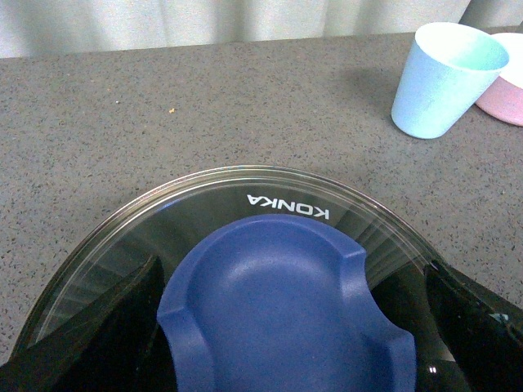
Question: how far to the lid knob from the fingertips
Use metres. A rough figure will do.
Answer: 0.02

